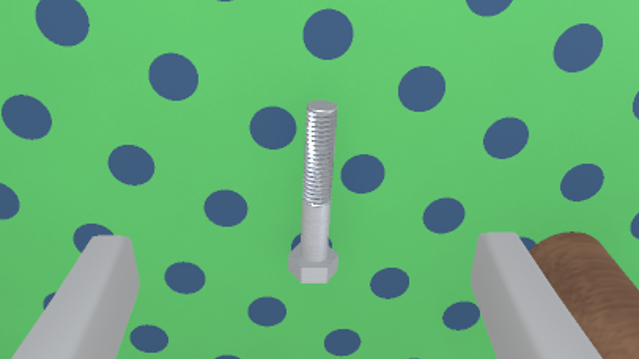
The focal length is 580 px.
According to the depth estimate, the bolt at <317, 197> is 0.154 meters from the camera.
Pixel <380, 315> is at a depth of 0.187 meters.
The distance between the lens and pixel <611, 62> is 0.151 meters.
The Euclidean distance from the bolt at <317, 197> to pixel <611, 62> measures 0.083 meters.
